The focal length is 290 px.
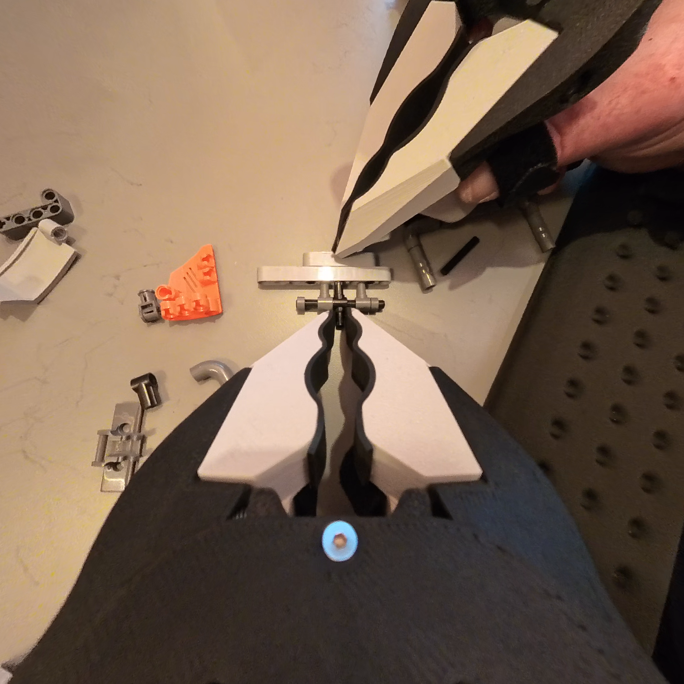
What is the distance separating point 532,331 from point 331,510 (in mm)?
138

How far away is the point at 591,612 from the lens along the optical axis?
0.04 meters

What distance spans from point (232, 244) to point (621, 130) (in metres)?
0.17

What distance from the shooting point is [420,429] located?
7.4cm

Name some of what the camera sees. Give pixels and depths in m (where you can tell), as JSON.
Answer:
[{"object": "light grey beam", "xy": [326, 274], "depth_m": 0.152}, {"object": "dark grey cross rod", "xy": [338, 304]}, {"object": "dark angled beam", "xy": [29, 217], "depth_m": 0.142}, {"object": "grey clip assembly", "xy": [118, 440], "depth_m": 0.127}, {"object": "dark studded mat", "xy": [592, 370], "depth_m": 0.142}, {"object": "grey elbow", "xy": [211, 372], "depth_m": 0.137}]

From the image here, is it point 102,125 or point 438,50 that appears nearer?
point 438,50

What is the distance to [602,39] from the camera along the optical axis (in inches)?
3.05

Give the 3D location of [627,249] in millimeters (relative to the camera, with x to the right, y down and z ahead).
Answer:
(157, -51, 158)

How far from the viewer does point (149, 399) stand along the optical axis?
13.1cm

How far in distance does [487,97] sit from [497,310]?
10.2cm

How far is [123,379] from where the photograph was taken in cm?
13.9

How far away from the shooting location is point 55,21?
0.17 m

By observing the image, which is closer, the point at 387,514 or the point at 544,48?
the point at 544,48

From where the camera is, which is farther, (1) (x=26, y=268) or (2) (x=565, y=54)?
(1) (x=26, y=268)

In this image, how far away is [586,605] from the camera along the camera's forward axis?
45 millimetres

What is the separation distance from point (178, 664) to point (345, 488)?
0.354 ft

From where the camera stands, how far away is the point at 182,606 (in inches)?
1.66

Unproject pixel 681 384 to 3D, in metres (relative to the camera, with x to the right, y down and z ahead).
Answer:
(0.169, 0.021, 0.143)
